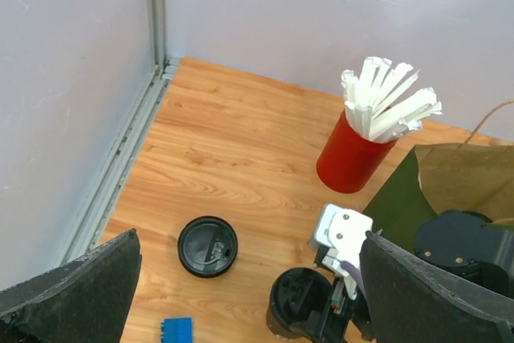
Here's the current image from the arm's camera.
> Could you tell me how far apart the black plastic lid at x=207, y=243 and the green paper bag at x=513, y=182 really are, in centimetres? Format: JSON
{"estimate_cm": 46.4}
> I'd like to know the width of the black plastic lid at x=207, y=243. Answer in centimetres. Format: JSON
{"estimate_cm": 9.1}
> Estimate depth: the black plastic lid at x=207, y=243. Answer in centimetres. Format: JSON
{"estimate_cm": 59.7}
